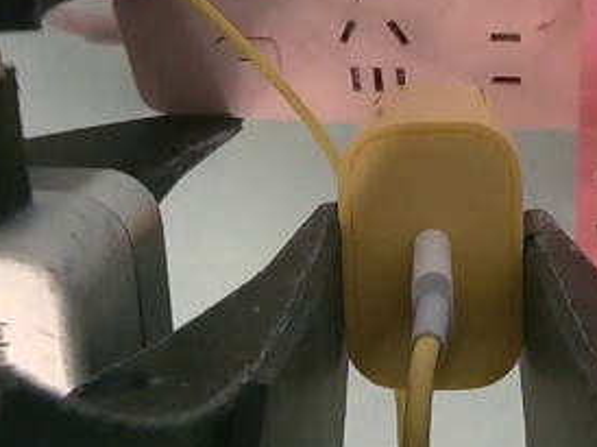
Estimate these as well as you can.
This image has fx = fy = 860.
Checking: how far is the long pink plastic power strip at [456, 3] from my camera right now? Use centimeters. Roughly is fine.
Maybe 21cm.
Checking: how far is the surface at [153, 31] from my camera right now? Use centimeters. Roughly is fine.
Maybe 25cm.
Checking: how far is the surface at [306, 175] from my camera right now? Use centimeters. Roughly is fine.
Maybe 27cm.
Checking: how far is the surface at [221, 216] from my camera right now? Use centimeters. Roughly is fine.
Maybe 29cm.
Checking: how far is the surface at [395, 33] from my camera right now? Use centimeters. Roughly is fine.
Maybe 22cm.
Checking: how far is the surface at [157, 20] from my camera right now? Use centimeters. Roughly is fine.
Maybe 24cm.
